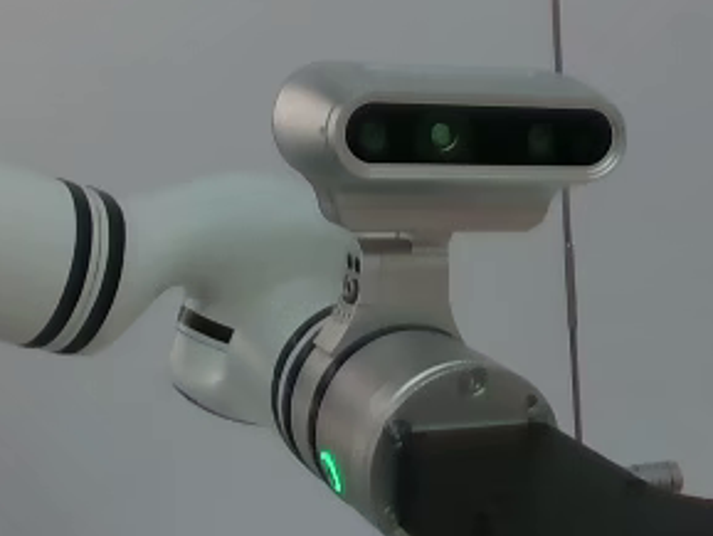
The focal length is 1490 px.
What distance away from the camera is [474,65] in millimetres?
781

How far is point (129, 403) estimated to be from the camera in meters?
0.815

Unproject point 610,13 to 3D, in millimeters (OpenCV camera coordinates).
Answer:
(132, -131, 775)

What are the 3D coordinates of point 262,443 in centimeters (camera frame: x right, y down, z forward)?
(-5.1, 9.6, 81.9)

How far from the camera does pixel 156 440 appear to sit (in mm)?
819

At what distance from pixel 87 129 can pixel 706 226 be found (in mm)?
330

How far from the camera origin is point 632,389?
0.815 m

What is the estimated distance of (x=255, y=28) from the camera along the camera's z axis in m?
0.775

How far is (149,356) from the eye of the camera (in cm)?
81.0

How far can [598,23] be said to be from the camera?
77.6cm

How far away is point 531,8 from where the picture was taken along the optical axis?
0.773 meters

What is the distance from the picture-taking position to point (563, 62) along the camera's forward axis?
78.0 cm

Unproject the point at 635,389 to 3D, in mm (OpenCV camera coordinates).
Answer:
(154, 67, 815)
